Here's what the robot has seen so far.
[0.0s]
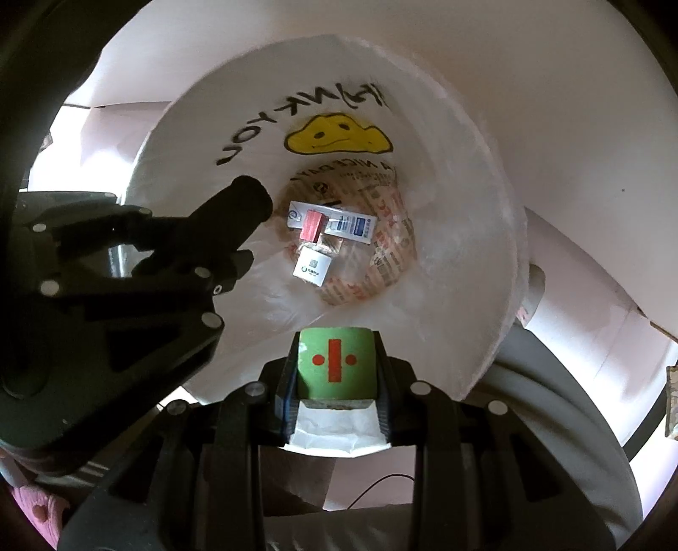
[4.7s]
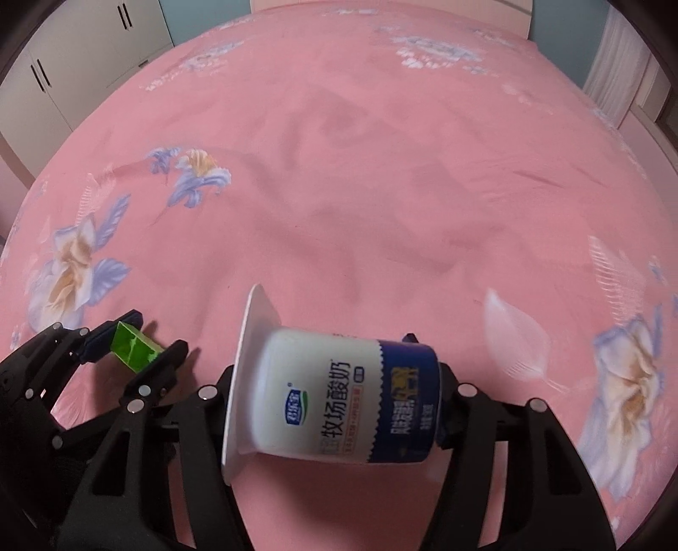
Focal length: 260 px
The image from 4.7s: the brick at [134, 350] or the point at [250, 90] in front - the brick at [134, 350]
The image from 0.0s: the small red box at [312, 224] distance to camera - 33 centimetres
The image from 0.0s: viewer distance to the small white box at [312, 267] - 35 centimetres
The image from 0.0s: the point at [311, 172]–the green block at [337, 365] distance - 29 centimetres
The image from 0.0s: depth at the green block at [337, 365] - 9 centimetres
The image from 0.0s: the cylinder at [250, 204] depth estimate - 13 centimetres
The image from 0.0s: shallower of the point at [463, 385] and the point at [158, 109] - the point at [463, 385]
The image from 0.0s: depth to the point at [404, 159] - 19 centimetres
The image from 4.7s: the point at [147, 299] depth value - 16 centimetres
